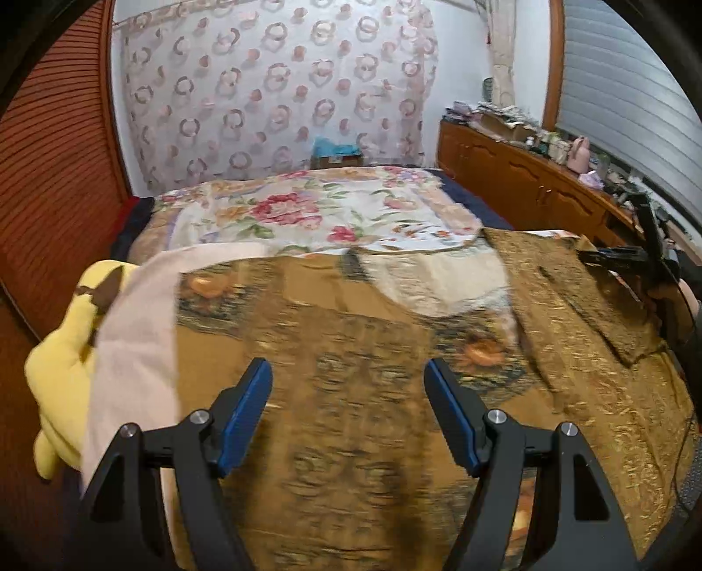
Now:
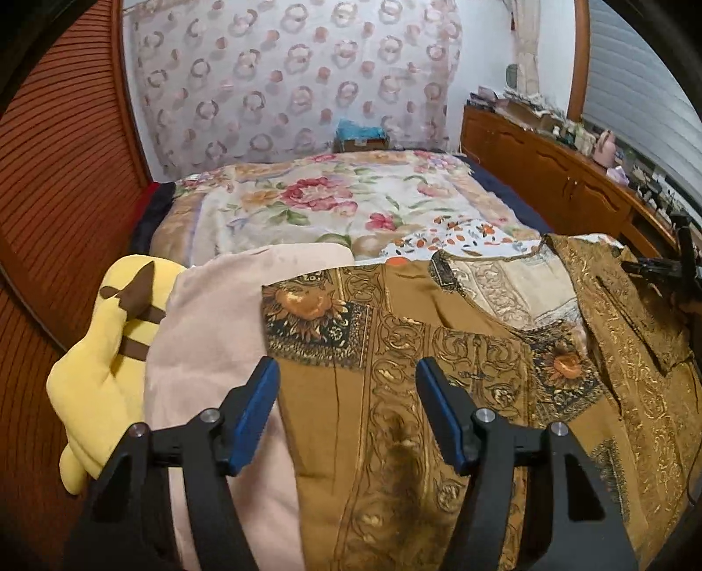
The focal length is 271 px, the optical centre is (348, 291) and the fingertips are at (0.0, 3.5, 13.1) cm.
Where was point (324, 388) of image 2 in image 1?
[208, 350]
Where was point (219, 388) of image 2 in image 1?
[142, 355]
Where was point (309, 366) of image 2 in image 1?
[200, 333]
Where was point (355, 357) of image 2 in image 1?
[239, 329]
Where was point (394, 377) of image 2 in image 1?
[272, 348]
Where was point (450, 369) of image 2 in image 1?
[333, 347]
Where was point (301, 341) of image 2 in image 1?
[198, 314]
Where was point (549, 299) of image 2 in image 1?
[472, 288]
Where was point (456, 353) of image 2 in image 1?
[343, 333]
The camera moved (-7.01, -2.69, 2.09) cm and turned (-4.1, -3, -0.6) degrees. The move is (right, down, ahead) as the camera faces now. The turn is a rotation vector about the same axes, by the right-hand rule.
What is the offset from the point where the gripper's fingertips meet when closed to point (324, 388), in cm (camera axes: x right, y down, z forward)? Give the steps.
Match in image 1: (208, 350)
Lens distortion: too large to triangulate
Depth ≈ 14.2 cm
Right of the camera ≈ -1.4 cm
Down from the camera ≈ 5.3 cm
Offset = (right, down, depth) − fingertips = (-1.4, 5.3, 14.2) − (0.0, 3.5, 13.1) = (-1.4, 1.8, 1.1) cm
Between the fingers? no
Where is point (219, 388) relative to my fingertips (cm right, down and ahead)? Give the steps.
Match in image 1: (142, 355)
Lens distortion: significant, but it mostly cancels in the depth
With the camera's turn undone = (142, 355) rotated by (4.1, 3, 0.6) degrees = (166, 331)
Shift in y = 331 − 388 = -57 px
Pixels from centre = 331 − 291 = 40 px
Depth = (focal length × move down − pixels from centre × move ahead) / shift = (271 × (-2.69) − 40 × 2.09) / (-57) = (-728.99 − 83.6) / (-57) = -812.59 / (-57) = 14.3 cm
Right of the camera ≈ -7.8 cm
Down from the camera ≈ 5.9 cm
Offset = (right, down, depth) − fingertips = (-7.8, 5.9, 14.3) − (0.0, 3.5, 13.1) = (-7.8, 2.4, 1.2) cm
Between the fingers? no
